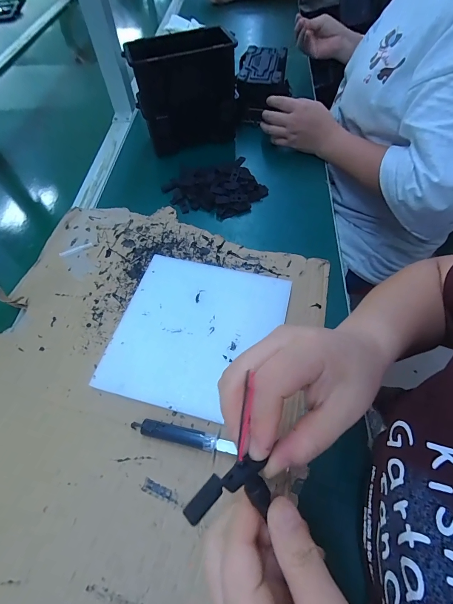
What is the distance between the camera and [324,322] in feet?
1.29

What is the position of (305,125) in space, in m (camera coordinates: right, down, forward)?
(0.135, -0.305, 0.526)

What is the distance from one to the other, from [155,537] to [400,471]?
0.21m

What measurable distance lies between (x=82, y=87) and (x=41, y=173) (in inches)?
10.50

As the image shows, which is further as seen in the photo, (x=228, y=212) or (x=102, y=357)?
(x=228, y=212)

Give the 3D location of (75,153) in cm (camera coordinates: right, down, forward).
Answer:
(-43.0, -42.3, 86.4)

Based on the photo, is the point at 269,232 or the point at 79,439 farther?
the point at 269,232

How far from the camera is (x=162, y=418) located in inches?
13.25

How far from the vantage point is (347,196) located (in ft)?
1.98

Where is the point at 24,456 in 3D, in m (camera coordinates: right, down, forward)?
(-0.209, 0.160, 0.316)

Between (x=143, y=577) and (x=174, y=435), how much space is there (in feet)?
0.36

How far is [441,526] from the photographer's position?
17.6 centimetres

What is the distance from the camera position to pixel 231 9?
1.02 metres

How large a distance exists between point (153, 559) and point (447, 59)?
2.032 feet

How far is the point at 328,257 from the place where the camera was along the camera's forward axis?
1.470 feet

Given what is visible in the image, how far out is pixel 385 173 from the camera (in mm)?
456

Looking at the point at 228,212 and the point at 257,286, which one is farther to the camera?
the point at 228,212

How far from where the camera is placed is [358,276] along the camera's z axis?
26.76 inches

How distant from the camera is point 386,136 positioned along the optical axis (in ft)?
1.66

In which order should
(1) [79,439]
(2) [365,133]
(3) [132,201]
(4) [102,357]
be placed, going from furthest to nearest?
1. (3) [132,201]
2. (2) [365,133]
3. (4) [102,357]
4. (1) [79,439]

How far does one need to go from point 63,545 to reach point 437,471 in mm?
300

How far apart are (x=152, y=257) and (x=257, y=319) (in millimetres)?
180

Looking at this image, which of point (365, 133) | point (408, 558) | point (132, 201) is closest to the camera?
point (408, 558)
